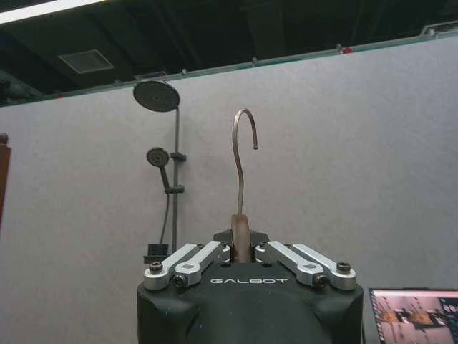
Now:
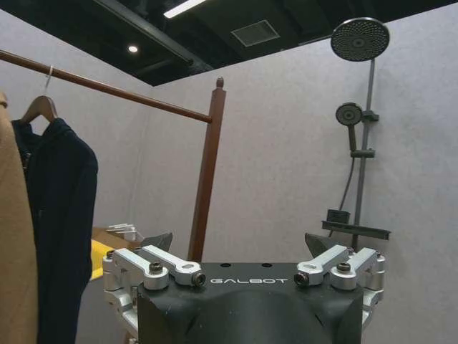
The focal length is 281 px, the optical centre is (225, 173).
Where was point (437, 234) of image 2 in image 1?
[354, 255]
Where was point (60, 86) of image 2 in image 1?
out of view
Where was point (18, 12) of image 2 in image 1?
out of view
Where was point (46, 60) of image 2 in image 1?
out of view
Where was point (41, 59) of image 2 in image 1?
out of view
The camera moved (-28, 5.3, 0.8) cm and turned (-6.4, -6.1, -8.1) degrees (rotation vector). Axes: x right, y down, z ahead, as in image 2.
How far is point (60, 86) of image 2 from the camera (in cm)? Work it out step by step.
In image 1: out of view, so can't triangulate
Depth ~ 216.8 cm
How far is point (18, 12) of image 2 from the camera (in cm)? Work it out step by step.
In image 1: out of view, so can't triangulate
Depth ~ 428.8 cm
